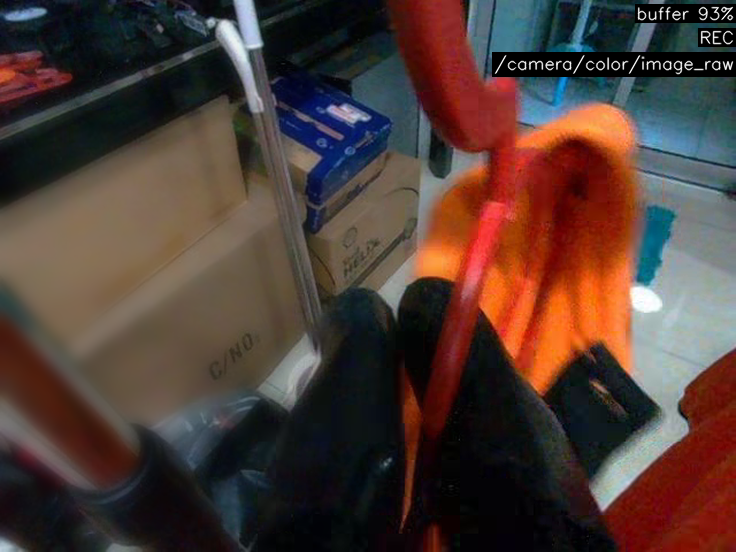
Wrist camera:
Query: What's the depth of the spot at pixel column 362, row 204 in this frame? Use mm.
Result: 987 millimeters
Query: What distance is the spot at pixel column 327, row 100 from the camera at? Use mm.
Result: 919 millimeters
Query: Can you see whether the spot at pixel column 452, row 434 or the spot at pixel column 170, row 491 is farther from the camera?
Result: The spot at pixel column 170, row 491
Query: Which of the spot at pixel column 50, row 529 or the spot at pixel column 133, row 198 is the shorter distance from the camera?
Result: The spot at pixel column 133, row 198
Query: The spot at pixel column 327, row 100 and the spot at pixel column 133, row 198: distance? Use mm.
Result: 442 millimeters
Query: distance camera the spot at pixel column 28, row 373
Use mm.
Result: 106 millimeters
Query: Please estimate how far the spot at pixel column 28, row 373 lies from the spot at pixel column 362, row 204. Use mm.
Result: 899 millimeters
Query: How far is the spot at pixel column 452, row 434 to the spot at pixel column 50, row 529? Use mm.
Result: 941 millimeters
